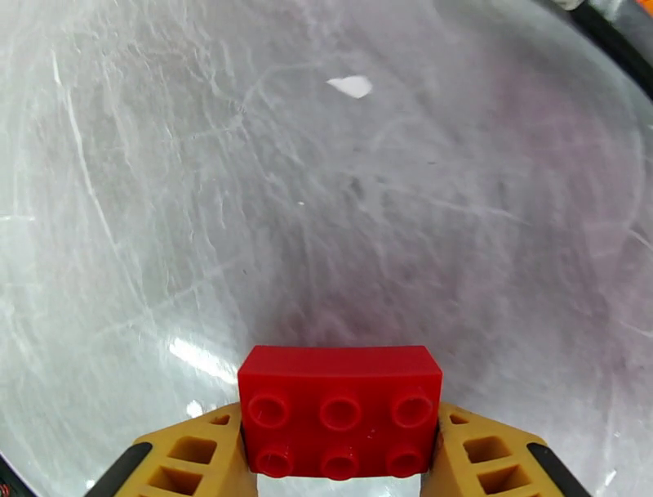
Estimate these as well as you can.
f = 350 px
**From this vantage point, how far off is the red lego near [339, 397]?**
around 69 mm

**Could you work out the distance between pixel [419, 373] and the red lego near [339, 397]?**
around 19 mm

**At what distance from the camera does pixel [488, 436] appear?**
around 66 mm

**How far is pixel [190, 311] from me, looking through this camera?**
around 108 mm

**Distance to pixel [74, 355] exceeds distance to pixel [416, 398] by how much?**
around 41 mm

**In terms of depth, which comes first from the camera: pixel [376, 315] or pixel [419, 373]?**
pixel [419, 373]

